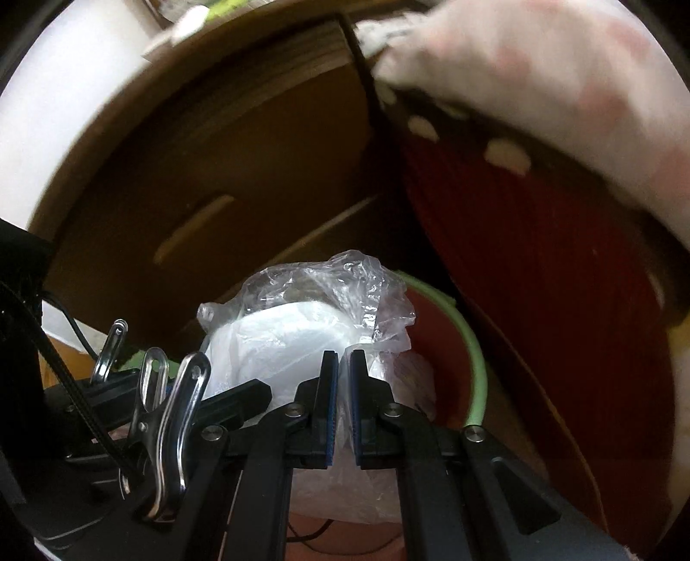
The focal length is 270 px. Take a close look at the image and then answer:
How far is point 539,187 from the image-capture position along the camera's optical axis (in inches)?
4.31

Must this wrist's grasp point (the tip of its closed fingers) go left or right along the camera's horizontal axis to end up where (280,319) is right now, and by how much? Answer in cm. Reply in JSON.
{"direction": "left", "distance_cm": 3.7}

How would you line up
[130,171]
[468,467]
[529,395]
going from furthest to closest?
[529,395] → [130,171] → [468,467]

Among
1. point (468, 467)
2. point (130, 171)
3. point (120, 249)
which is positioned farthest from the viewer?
point (120, 249)

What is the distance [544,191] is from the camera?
0.353 feet

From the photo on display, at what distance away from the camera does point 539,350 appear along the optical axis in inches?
7.76

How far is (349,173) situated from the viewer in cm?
24.0

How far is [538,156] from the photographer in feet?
0.309

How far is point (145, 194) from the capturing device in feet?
0.508

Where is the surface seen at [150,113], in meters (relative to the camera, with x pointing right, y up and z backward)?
(-0.120, 0.109, -0.103)

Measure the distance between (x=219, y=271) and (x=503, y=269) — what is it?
271mm

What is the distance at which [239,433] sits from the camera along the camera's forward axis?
2.79 inches

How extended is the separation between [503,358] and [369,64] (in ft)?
1.154

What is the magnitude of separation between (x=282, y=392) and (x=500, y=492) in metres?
0.107

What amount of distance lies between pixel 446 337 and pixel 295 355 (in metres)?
0.187

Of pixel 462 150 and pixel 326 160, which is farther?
pixel 326 160

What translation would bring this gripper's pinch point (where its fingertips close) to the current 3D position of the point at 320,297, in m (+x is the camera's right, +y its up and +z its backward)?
(-0.016, 0.032, -0.031)

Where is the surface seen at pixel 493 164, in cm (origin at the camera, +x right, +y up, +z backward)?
(9.3, 7.8, -13.3)

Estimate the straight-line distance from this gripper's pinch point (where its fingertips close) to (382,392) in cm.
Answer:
3.8

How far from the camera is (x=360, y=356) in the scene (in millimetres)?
117

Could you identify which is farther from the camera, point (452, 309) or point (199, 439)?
point (452, 309)

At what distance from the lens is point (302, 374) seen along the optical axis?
0.417 feet

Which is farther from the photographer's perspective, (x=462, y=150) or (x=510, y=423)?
(x=510, y=423)

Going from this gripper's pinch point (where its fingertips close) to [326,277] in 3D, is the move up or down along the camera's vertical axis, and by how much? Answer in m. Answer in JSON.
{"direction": "up", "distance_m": 0.044}

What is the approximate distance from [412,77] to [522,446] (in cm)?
50.8

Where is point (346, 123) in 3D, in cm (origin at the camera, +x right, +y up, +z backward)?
(0.2, 14.2, -19.6)

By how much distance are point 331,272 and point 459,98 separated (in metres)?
0.124
